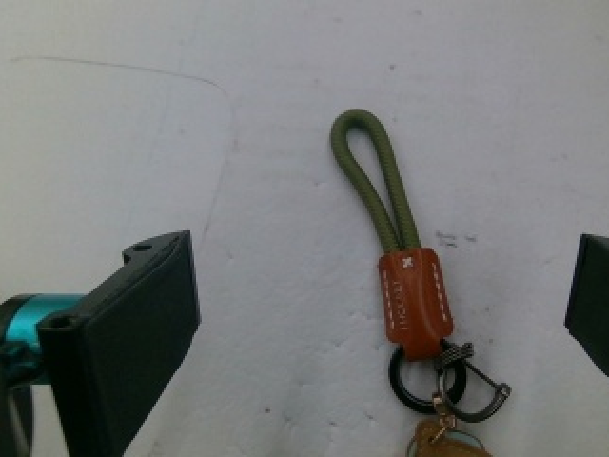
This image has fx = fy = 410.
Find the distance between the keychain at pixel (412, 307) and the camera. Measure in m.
0.146

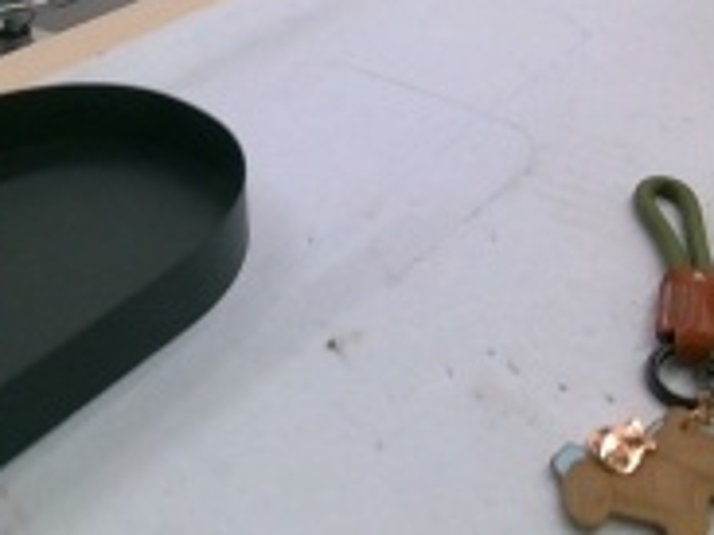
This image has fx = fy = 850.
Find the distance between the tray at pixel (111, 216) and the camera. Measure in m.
0.342

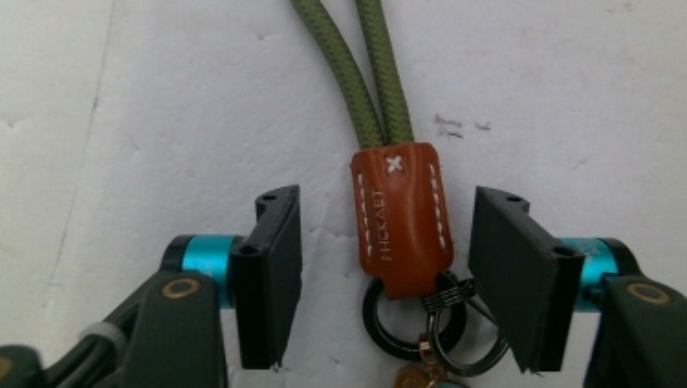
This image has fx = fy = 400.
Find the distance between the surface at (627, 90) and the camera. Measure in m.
0.110

